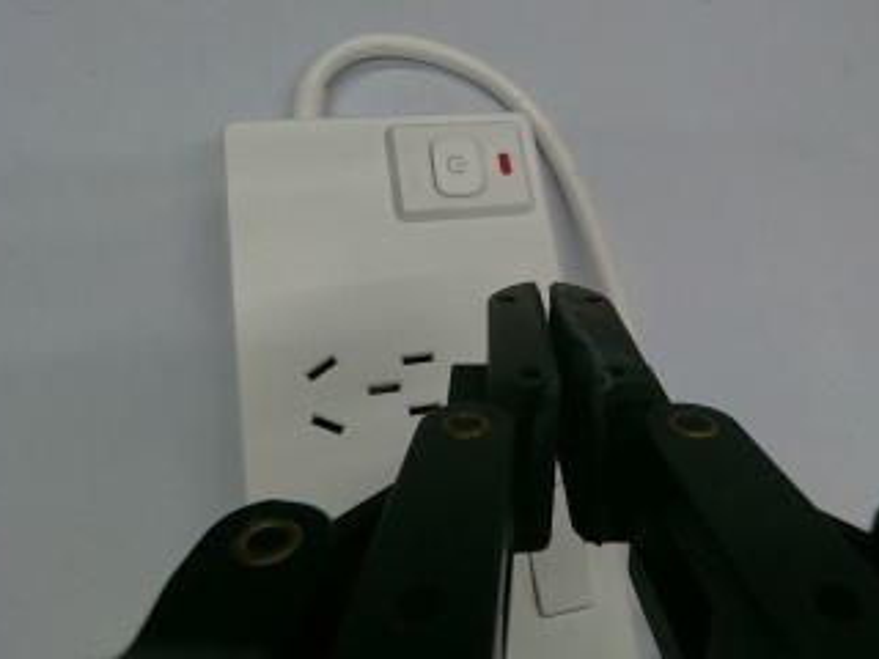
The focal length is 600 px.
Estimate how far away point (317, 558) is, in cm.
5.7
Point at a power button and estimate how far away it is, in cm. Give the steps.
Location: (457, 155)
Edge pixels: (432, 166), (482, 166)
Apparent span = 482 - 432 = 50 px
Physical span: about 1.3 cm
Depth = focal length * physical span / apparent span = 600 * 1.3 / 50 = 15.6 cm
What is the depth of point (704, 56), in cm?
22.4
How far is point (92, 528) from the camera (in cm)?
14.7
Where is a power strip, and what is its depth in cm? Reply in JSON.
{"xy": [388, 210], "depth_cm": 15.8}
